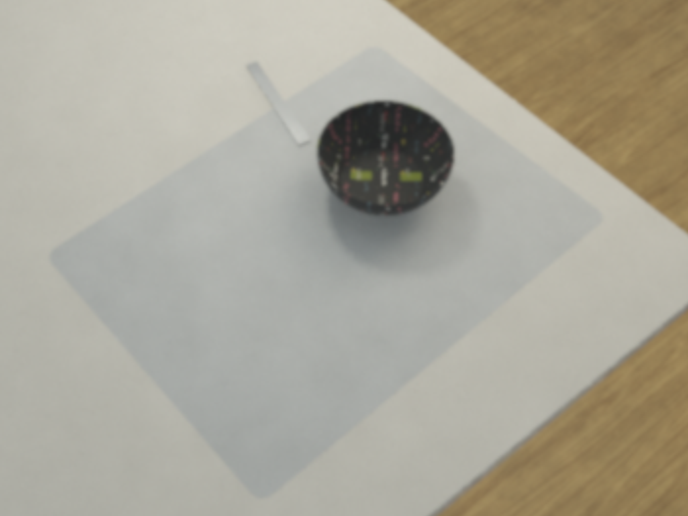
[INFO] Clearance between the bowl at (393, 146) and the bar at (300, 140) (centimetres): 4.7 cm
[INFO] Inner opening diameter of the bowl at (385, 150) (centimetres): 16.0 cm
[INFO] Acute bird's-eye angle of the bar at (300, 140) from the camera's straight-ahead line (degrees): 31 degrees
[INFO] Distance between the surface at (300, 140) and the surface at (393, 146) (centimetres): 11.8 cm
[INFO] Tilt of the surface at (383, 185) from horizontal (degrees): 0 degrees
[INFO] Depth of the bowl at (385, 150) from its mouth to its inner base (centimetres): 5.4 cm
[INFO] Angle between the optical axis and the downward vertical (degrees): 35 degrees
